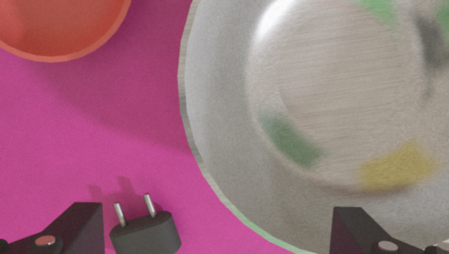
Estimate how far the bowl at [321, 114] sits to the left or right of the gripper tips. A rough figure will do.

Just about 0.06 meters right.

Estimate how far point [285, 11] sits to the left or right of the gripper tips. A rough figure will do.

Just about 0.04 meters right.

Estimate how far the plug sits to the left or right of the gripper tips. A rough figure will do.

Just about 0.04 meters left.

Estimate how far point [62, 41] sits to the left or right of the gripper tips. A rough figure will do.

Just about 0.09 meters left.

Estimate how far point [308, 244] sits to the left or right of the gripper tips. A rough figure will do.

Just about 0.04 meters right.

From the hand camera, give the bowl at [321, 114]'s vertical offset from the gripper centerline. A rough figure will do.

Jog 0.02 meters up.

